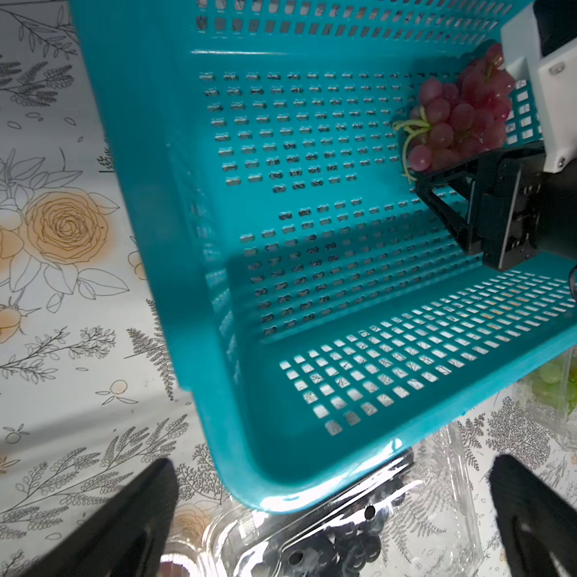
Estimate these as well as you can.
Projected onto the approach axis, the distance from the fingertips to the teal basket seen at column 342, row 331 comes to 5.2 in.
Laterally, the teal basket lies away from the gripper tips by 0.4 in right.
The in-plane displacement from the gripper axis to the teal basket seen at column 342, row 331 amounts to 0.4 in right and 1.7 in down.
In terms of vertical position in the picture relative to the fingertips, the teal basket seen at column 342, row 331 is further up.
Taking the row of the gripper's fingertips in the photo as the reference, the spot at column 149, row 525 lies below it.
